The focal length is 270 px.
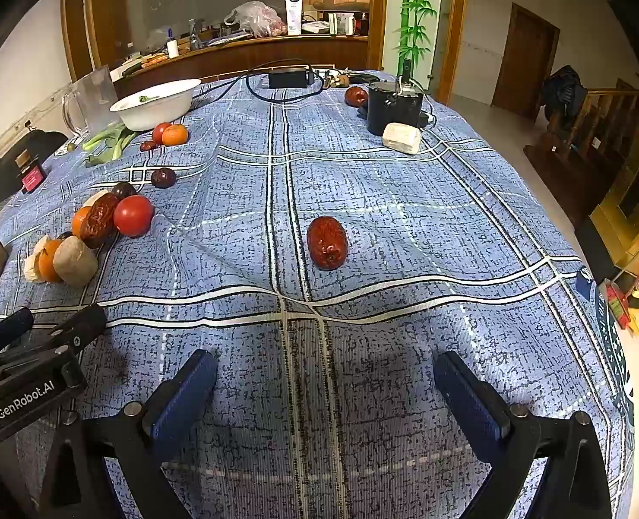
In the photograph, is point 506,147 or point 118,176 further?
point 506,147

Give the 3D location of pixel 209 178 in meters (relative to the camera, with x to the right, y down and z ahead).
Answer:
(-0.089, -0.066, 0.194)

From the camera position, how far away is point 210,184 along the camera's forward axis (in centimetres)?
18.9

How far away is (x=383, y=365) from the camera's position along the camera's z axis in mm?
105

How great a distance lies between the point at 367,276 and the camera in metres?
0.13

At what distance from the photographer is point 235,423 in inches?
3.58

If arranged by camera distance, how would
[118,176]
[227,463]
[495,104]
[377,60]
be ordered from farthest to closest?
[495,104] → [377,60] → [118,176] → [227,463]

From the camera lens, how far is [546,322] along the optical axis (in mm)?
105

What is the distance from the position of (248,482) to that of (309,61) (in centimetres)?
95.0

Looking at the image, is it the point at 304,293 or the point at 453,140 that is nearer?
the point at 304,293

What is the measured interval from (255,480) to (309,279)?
0.332ft

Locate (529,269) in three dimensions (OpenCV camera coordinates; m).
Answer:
(0.131, 0.004, 0.127)

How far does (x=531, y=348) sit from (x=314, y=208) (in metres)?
0.15

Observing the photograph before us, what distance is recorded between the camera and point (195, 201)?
184 millimetres

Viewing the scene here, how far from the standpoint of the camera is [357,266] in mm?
139

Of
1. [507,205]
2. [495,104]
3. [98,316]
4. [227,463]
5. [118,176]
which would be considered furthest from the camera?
[495,104]

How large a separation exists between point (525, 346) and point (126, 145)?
47.7 cm

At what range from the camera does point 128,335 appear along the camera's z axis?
4.52 inches

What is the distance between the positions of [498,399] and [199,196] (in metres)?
0.22

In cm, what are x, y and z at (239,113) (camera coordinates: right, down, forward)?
(-8.5, -15.6, 24.3)

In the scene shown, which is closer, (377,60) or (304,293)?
(304,293)

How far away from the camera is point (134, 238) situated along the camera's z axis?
6.47 inches

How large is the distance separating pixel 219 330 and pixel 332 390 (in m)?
0.06
